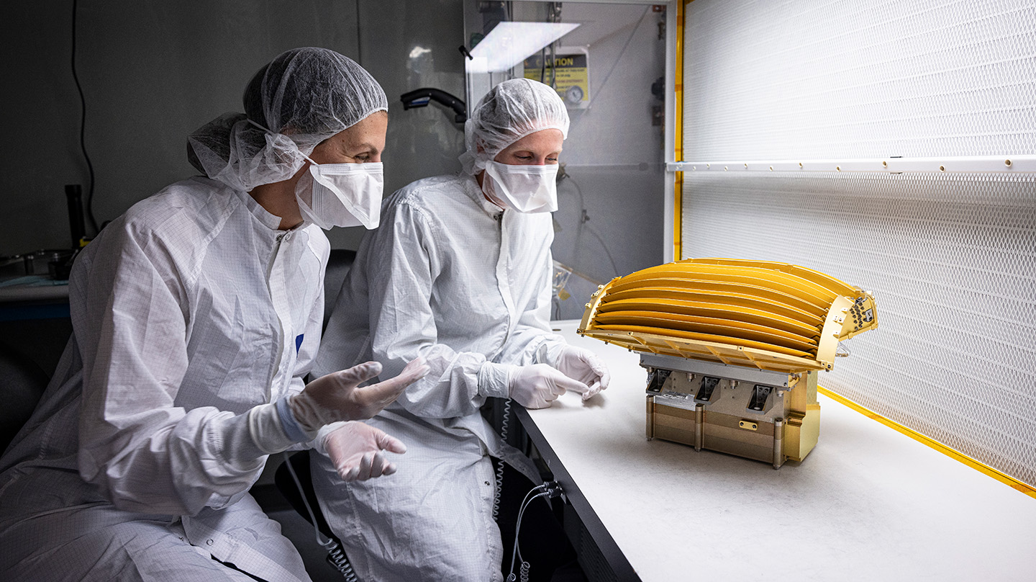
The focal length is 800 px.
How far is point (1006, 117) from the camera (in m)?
0.984
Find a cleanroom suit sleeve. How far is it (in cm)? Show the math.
Pixel: (148, 387)
Edge pixels: (108, 225), (183, 513)
Apparent span = √((183 - 108)² + (513 - 225)²) = 298 px
True span ≈ 35.5 cm
Distance from the camera = focal length × true span / apparent span = 800 × 35.5 / 298 = 95.3 cm
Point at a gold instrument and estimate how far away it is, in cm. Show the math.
Pixel: (732, 348)
Edge pixels: (581, 325), (847, 354)
Apparent span = √((847 - 581)² + (354 - 325)²) = 268 px
True span ≈ 35.3 cm
Distance from the camera = focal length × true span / apparent span = 800 × 35.3 / 268 = 105.4 cm
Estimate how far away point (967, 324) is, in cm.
106.3
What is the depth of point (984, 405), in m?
1.040
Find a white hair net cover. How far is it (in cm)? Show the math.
Pixel: (287, 114)
Edge pixels: (200, 170), (364, 68)
Apparent span = √((364 - 200)² + (170 - 68)²) = 193 px
True span ≈ 26.9 cm
Distance from the camera = focal length × true span / apparent span = 800 × 26.9 / 193 = 111.5 cm
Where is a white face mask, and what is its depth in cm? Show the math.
Pixel: (341, 194)
Edge pixels: (296, 196), (381, 192)
Apparent span = √((381 - 296)² + (196 - 192)²) = 85 px
True span ≈ 12.5 cm
Distance from the camera = focal length × true span / apparent span = 800 × 12.5 / 85 = 117.6 cm
